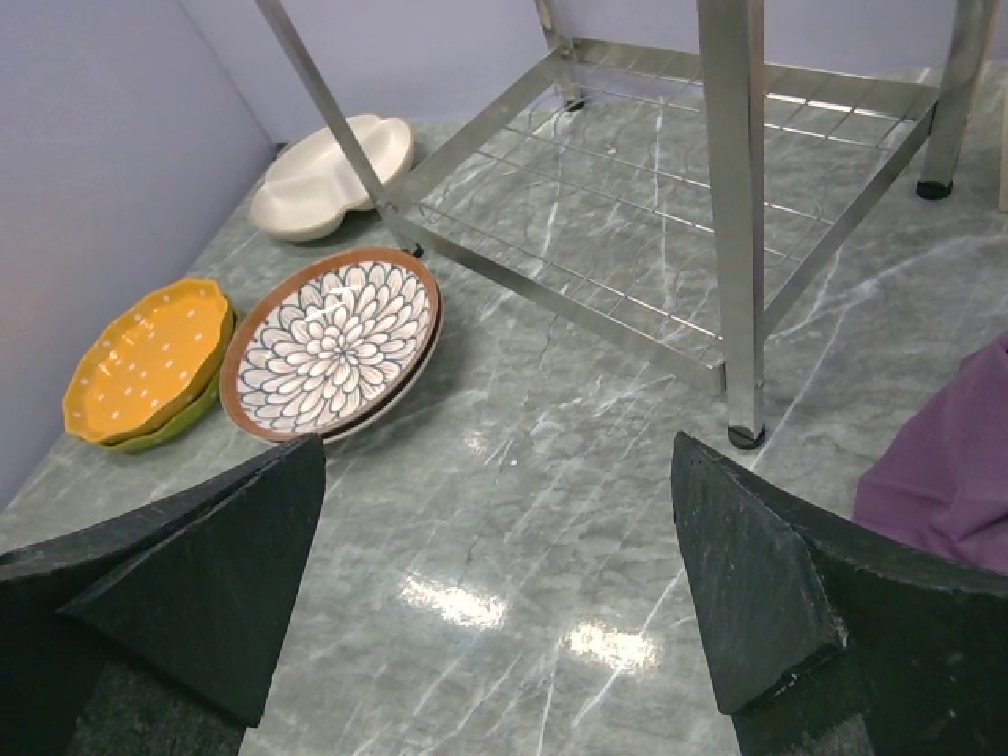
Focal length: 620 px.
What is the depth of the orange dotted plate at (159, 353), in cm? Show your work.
Physical size ≈ 19.6 cm
Edge pixels: (67, 430), (227, 300)
Size in pixels = √((227 − 67)² + (430 − 300)²) = 206 px
Depth = focal length × physical size ÷ size in pixels = 620 × 19.6 ÷ 206 = 59.0 cm
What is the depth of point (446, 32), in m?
0.703
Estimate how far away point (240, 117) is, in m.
0.873
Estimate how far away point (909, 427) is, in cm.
36.7
